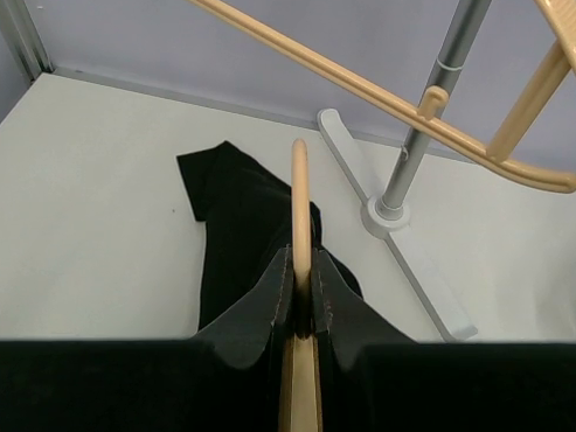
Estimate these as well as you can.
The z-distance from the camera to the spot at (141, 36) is 25 inches.
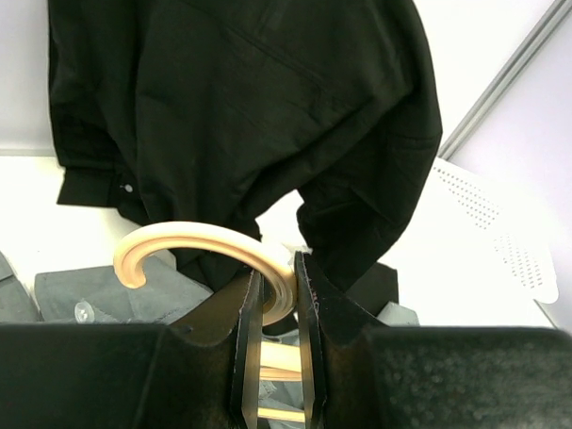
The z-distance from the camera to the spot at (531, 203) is 31 inches.
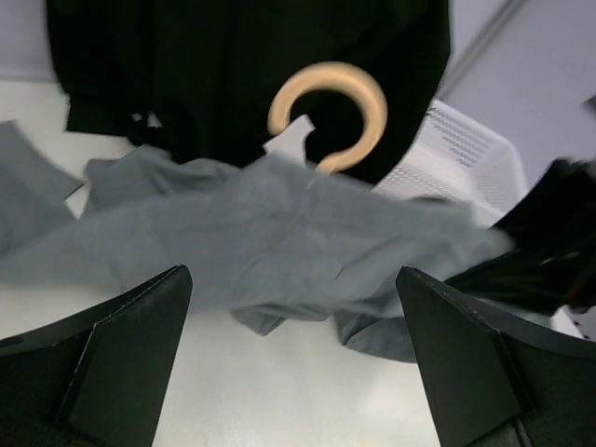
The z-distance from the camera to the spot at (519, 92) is 33 inches.
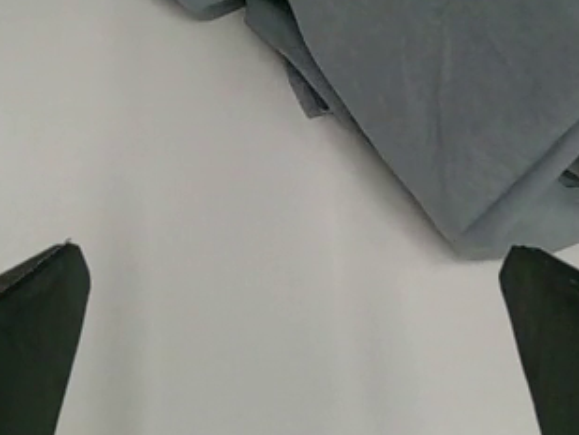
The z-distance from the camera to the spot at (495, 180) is 15 inches.
